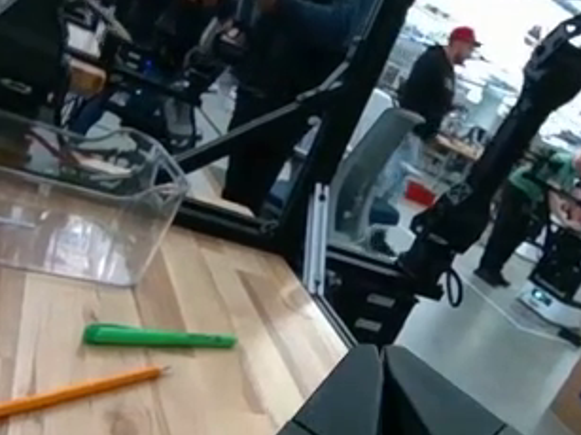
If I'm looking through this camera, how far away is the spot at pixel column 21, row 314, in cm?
Roughly 45.8 cm.

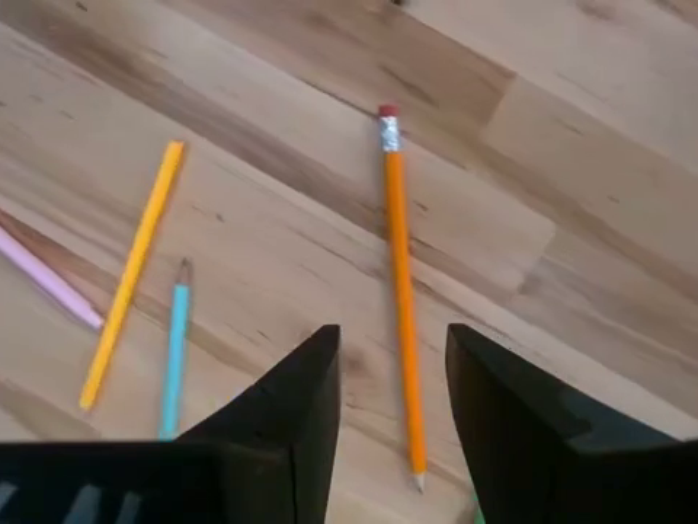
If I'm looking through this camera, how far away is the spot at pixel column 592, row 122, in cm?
Roughly 19.1 cm.

